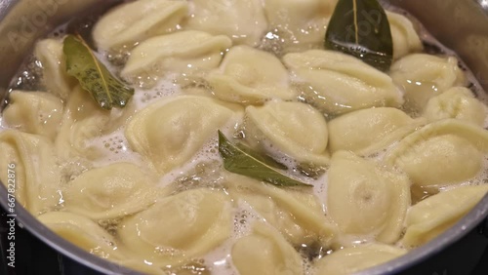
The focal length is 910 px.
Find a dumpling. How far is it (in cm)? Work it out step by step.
Position in the image: (342, 82)
Endpoints: (285, 63), (402, 100)
Size in the image = sqrt((402 - 285)**2 + (100 - 63)**2) = 123 px
Actual size ~ 6.3 cm
Distance = focal length * actual size / size in the image = 910 * 6.3 / 123 = 46.6 cm
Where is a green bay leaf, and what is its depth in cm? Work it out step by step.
Position in the image: (254, 164)
Endpoints: (219, 147), (310, 186)
Size in the image = sqrt((310 - 219)**2 + (186 - 147)**2) = 99 px
Actual size ~ 4.7 cm
Distance = focal length * actual size / size in the image = 910 * 4.7 / 99 = 43.2 cm
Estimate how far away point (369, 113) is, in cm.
44.9
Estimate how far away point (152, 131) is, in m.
0.44
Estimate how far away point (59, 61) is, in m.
0.47
